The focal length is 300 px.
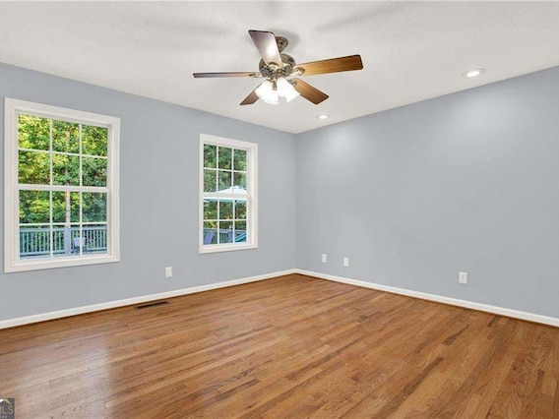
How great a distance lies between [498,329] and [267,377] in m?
2.41

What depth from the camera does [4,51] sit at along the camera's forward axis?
8.36ft

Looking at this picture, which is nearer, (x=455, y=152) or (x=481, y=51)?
(x=481, y=51)

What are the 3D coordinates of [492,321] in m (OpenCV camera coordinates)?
(2.22, 1.17, 3.19)

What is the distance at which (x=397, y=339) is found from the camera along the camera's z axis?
8.87 ft

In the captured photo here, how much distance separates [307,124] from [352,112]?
0.83m

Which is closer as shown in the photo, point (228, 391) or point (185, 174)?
point (228, 391)

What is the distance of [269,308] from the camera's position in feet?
11.5

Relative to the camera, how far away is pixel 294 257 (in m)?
5.56

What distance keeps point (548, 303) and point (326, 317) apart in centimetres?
222

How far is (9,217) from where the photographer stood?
2.76m

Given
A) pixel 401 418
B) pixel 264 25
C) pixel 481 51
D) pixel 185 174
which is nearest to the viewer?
pixel 401 418

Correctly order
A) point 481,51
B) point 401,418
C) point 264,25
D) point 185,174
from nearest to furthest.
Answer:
point 401,418, point 264,25, point 481,51, point 185,174

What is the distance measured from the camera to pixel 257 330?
9.28 ft

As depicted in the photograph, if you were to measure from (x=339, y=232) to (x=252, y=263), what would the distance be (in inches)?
59.4

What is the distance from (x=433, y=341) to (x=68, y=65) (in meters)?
4.31

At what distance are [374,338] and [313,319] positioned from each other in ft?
2.22

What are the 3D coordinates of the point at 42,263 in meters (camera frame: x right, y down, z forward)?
(-2.44, 0.55, 2.94)

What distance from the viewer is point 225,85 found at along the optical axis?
3331 mm

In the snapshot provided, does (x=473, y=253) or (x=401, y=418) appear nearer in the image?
(x=401, y=418)

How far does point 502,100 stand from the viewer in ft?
11.1

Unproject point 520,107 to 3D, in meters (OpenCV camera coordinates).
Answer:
(2.55, -1.08, 3.26)

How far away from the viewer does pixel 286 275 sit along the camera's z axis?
17.4ft
